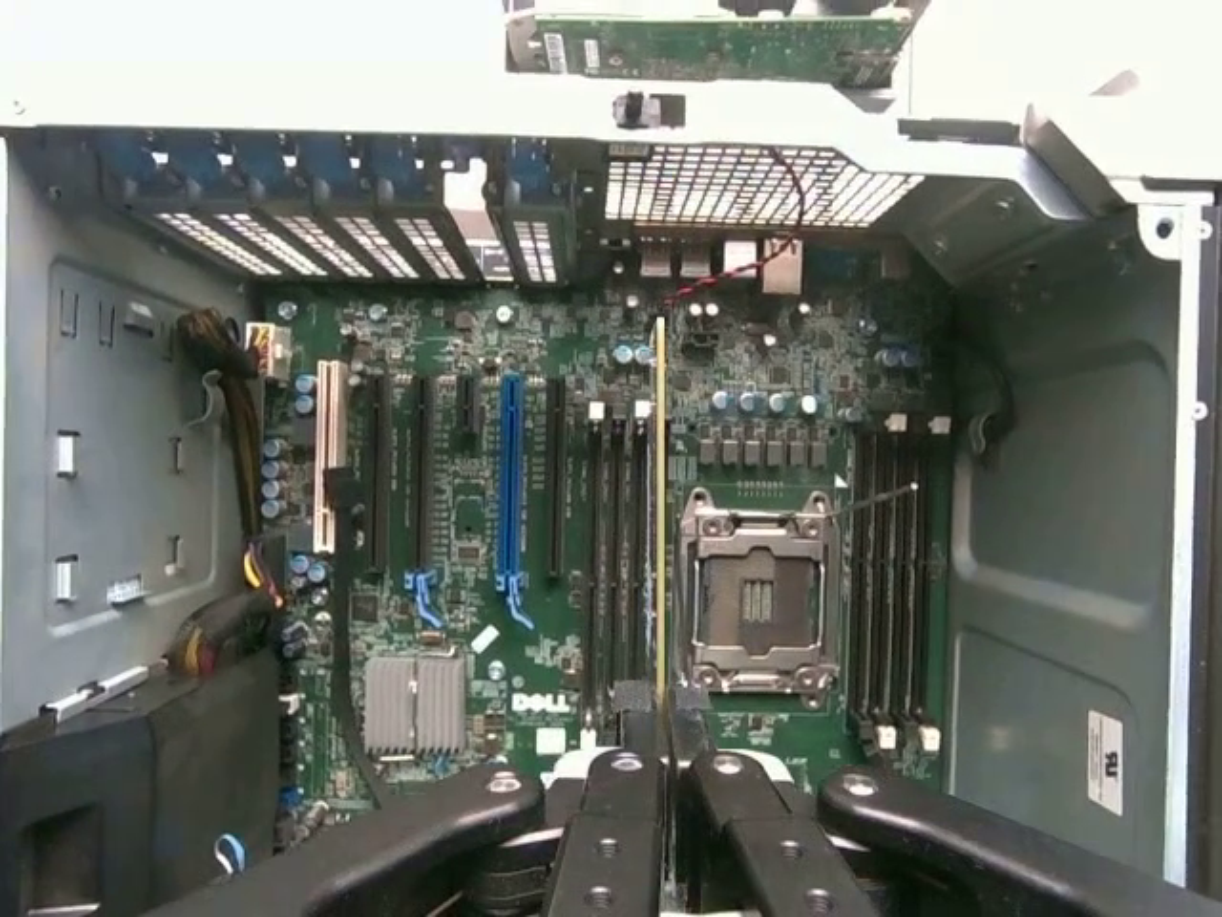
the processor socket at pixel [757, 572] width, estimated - 3.0 inches
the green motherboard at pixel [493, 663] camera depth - 13.7 inches
